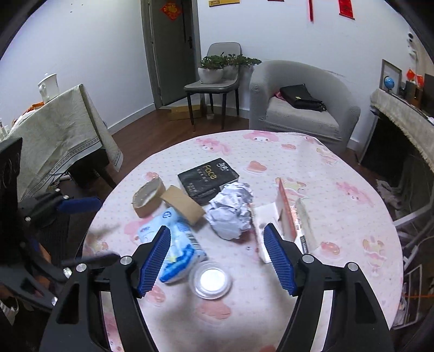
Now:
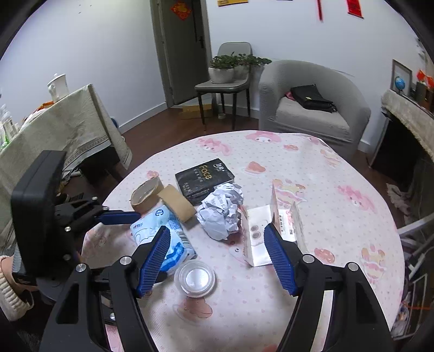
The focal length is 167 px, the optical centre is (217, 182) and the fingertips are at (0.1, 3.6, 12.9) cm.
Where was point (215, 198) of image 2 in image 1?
[225, 197]
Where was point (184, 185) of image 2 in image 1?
[189, 185]
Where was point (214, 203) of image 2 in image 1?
[225, 202]
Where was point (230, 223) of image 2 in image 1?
[243, 222]
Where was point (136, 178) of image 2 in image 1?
[135, 180]
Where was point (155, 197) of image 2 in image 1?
[158, 199]
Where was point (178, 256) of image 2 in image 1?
[188, 258]
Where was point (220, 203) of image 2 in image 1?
[232, 202]
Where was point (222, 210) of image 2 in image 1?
[235, 209]
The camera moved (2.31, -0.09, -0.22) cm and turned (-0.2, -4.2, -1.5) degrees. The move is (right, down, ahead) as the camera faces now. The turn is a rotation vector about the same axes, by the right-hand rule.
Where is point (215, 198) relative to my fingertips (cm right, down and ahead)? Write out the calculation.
In image 1: (225, 197)
Lens distortion: small
Corrected for the turn = (225, 197) rotated by (0.2, 4.2, 1.5) degrees = (237, 197)
Parallax in x = 237 - 215 = 22 px
Pixels from centre = 237 - 217 = 20 px
Depth = (focal length * move right - pixels from centre * move ahead) / parallax = (167 * 2.31 - 20 * (-0.22)) / 22 = (385.77 - (-4.4)) / 22 = 390.17 / 22 = 17.7 cm
Right of the camera = (x - centre x) * depth / focal length = (215 - 217) * 17.7 / 167 = -0.2 cm
Down from the camera = (y - centre y) * depth / focal length = (198 - 182) * 17.7 / 167 = 1.7 cm
From the fingertips = (right, down, depth) - fingertips = (-0.2, 1.7, 17.7) - (0.1, 3.6, 12.9) = (-0.3, -1.9, 4.8) cm
Between the fingers? no
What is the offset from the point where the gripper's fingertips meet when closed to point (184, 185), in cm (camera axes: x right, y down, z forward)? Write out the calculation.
In image 1: (189, 185)
Lens distortion: small
Corrected for the turn = (189, 185) rotated by (0.2, 4.2, 1.5) degrees = (201, 184)
Parallax in x = 201 - 184 = 17 px
Pixels from centre = 201 - 217 = -16 px
Depth = (focal length * move right - pixels from centre * move ahead) / parallax = (167 * 2.31 - (-16) * (-0.22)) / 17 = (385.77 - 3.52) / 17 = 382.25 / 17 = 22.5 cm
Right of the camera = (x - centre x) * depth / focal length = (184 - 217) * 22.5 / 167 = -4.4 cm
Down from the camera = (y - centre y) * depth / focal length = (185 - 182) * 22.5 / 167 = 0.4 cm
From the fingertips = (right, down, depth) - fingertips = (-4.4, 0.4, 22.5) - (0.1, 3.6, 12.9) = (-4.5, -3.2, 9.6) cm
Between the fingers? no
